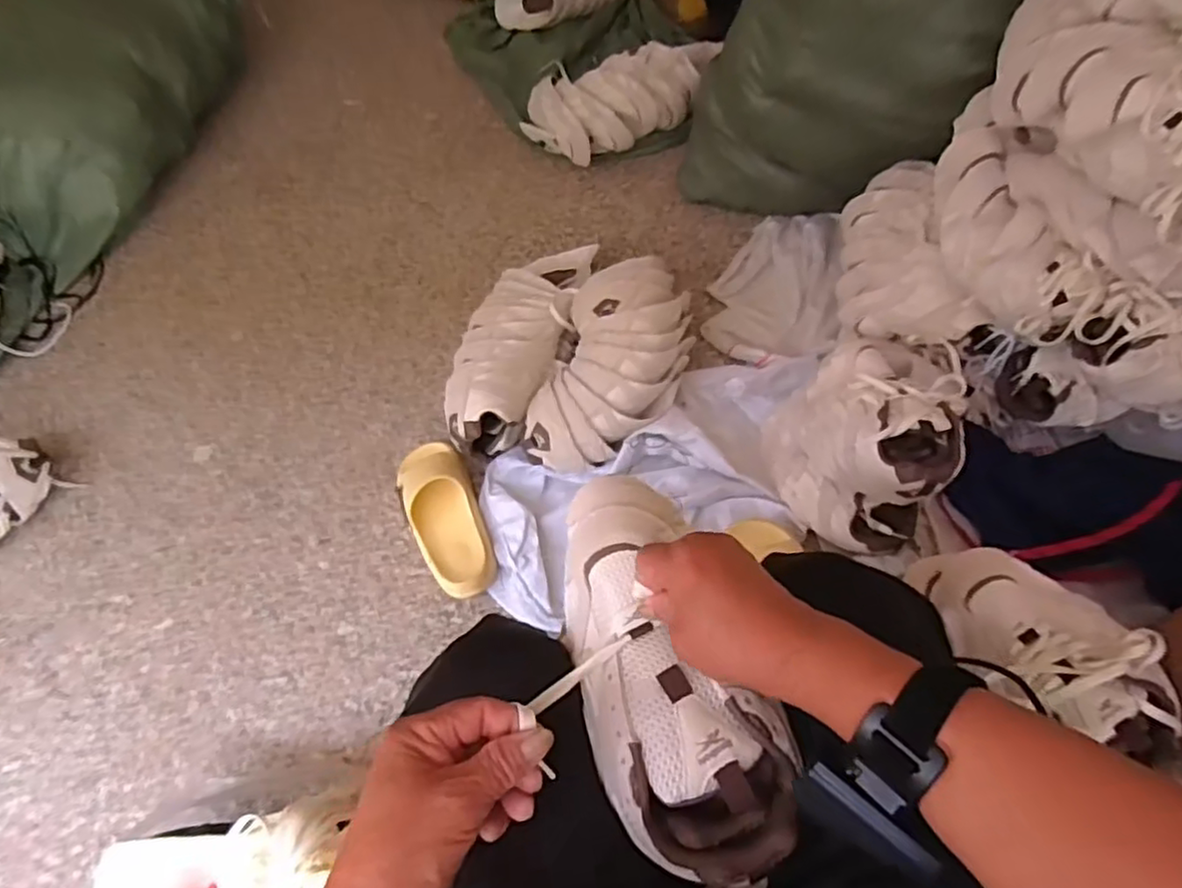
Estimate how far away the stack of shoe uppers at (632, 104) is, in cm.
136.5
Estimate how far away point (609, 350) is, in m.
0.961
